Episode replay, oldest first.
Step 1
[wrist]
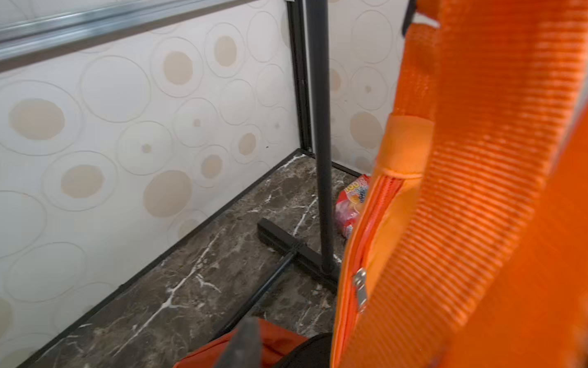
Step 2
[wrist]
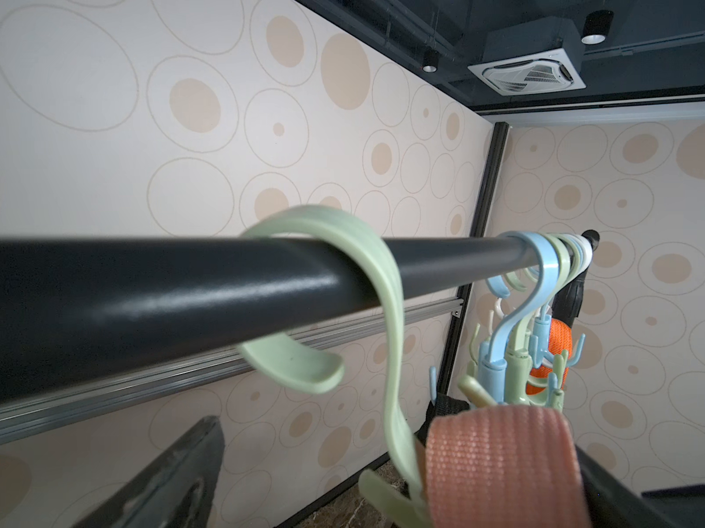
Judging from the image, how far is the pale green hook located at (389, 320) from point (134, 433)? Approximately 54.8 cm.
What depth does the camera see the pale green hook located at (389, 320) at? Approximately 7.7 cm.
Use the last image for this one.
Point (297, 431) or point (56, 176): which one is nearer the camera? Point (56, 176).
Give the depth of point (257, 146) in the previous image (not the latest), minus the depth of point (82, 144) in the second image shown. 44.6 cm.
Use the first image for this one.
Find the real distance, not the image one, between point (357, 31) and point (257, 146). Approximately 37.9 cm.
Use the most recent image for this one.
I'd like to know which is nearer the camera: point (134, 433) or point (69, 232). Point (69, 232).
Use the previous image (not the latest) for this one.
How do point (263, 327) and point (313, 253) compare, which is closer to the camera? Point (263, 327).
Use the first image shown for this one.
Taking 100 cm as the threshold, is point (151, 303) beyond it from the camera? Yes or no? No.
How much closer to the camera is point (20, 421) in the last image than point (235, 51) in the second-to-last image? 27.3 cm.
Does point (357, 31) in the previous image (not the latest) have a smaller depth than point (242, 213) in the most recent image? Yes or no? No.
